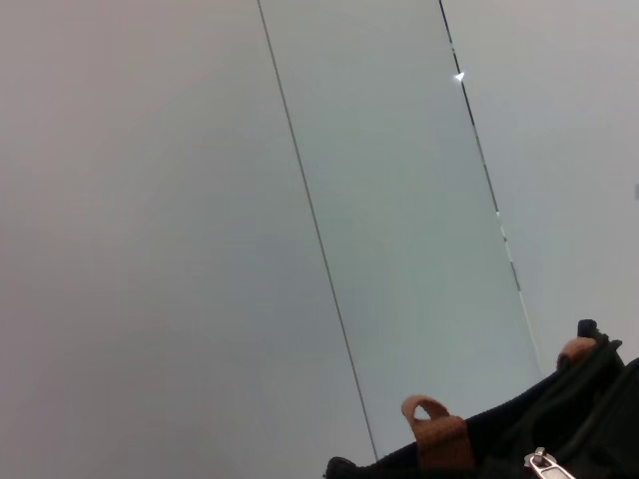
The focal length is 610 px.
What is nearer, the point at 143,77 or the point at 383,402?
the point at 143,77

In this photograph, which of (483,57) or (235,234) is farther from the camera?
(483,57)

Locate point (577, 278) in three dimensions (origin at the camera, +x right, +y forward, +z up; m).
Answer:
(0.384, 0.890, -0.053)

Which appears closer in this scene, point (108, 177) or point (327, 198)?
point (108, 177)

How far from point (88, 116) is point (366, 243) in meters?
0.340

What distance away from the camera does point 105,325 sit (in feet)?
1.501

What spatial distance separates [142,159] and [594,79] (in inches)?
24.76

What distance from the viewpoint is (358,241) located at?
693 mm

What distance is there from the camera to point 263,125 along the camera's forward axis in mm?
619

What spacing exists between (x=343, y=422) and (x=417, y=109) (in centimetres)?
44.1

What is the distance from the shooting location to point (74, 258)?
1.483 feet

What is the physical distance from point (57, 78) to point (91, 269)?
151mm

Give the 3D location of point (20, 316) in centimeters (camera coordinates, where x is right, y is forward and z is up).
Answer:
(-19.8, 41.7, -5.1)

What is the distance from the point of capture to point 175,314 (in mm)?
501

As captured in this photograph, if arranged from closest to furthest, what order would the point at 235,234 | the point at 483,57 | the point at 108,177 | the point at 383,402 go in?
the point at 108,177 → the point at 235,234 → the point at 383,402 → the point at 483,57

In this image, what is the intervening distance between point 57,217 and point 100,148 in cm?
6.9

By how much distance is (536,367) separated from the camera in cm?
92.4

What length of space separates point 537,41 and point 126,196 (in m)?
0.640

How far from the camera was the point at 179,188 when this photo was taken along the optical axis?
53.0 centimetres

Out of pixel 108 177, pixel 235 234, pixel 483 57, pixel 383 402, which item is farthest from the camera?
pixel 483 57

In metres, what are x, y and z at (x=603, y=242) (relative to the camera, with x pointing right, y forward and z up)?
(0.408, 0.861, -0.001)

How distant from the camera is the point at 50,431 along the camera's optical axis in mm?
415

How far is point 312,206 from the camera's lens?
648mm
